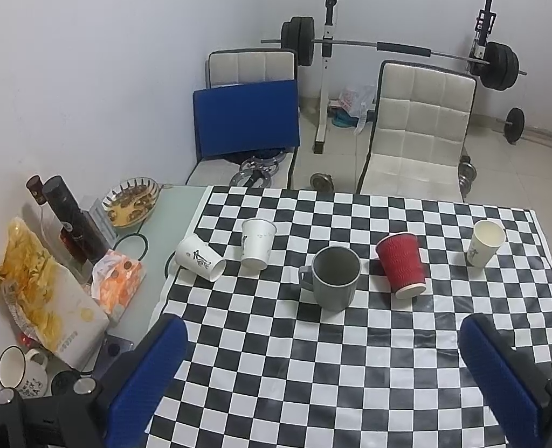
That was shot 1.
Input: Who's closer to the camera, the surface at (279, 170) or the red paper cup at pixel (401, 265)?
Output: red paper cup at pixel (401, 265)
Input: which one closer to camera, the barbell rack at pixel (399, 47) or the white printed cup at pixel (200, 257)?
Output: white printed cup
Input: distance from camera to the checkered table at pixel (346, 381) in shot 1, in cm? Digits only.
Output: 49.5
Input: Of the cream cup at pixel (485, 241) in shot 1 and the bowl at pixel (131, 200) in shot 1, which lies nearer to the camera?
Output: cream cup
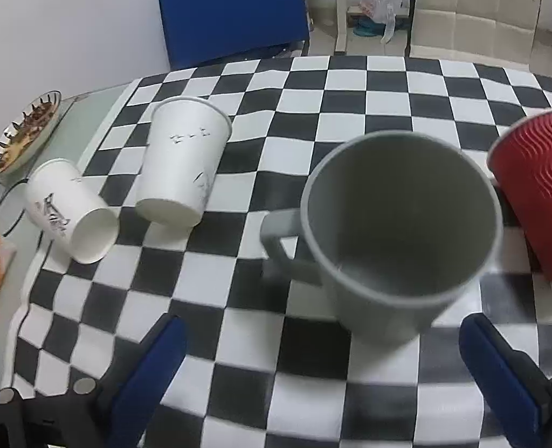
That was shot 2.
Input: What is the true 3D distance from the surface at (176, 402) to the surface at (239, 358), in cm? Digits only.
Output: 5.5
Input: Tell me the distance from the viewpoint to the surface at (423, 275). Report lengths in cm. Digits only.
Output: 20.1
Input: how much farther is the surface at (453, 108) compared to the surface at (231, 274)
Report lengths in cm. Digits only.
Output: 4.2
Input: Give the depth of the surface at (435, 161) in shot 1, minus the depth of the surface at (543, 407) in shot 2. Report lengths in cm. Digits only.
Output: 121.7
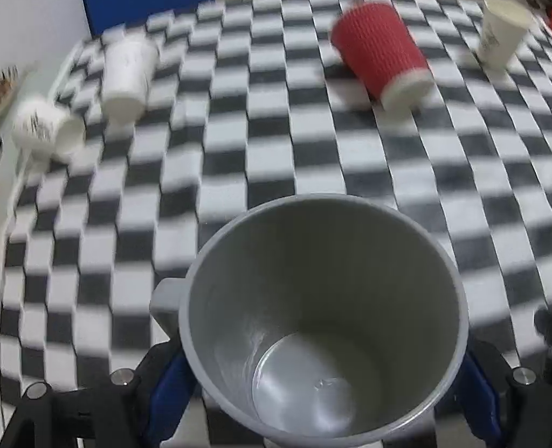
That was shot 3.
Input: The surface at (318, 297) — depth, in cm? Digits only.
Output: 13.1
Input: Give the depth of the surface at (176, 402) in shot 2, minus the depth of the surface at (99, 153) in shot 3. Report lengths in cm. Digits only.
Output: -14.2
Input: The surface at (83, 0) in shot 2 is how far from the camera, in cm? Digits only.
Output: 52.5
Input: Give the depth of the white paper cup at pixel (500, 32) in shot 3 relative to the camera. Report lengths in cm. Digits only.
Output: 28.0
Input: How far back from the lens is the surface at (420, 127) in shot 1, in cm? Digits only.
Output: 121.2
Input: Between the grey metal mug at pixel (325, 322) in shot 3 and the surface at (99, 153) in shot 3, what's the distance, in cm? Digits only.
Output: 31.9
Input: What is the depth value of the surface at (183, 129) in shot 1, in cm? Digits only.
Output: 123.1
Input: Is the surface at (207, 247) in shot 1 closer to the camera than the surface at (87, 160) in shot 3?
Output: no
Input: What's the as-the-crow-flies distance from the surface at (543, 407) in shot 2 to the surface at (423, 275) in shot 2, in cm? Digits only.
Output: 15.2
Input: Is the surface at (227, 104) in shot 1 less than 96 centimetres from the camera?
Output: no
